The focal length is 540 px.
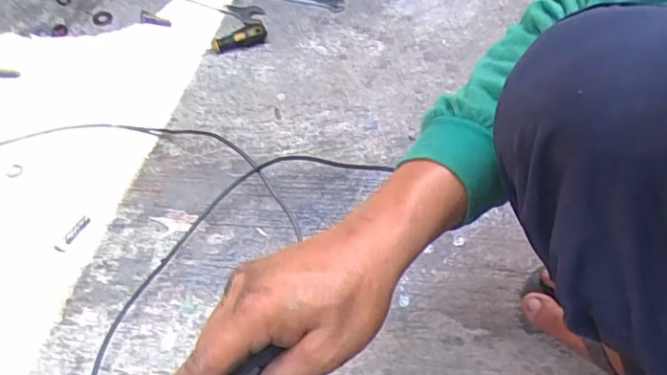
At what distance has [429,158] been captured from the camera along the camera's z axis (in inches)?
13.25

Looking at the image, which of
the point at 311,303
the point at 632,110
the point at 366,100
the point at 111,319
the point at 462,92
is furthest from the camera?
the point at 366,100

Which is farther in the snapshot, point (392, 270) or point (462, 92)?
point (462, 92)

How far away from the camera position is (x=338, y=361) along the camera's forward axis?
29.6 cm

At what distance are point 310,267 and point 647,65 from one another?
0.190m

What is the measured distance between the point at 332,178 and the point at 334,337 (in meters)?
0.382

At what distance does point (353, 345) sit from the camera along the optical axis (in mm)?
299

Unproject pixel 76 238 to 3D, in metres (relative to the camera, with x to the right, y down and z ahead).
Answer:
(-0.295, 0.059, 0.635)

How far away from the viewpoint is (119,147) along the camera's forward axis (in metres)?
0.710

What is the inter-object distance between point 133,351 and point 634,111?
0.527 metres

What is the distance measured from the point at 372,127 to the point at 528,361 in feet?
1.110

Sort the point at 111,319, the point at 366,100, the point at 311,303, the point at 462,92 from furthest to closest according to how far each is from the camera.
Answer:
the point at 366,100
the point at 111,319
the point at 462,92
the point at 311,303

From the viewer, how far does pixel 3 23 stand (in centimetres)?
82.6

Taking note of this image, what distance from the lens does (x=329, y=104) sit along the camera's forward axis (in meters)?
0.730

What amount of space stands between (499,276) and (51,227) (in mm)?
515

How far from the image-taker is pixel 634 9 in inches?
9.71

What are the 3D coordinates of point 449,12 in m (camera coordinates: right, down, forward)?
(0.182, -0.273, 0.827)

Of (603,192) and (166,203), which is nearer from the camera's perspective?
(603,192)

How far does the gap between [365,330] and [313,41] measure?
0.588 metres

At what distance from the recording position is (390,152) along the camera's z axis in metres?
0.684

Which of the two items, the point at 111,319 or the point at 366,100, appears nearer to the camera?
the point at 111,319

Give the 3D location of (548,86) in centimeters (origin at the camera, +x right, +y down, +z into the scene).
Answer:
(9.6, -4.5, 23.4)

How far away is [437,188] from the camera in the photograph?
0.324 m
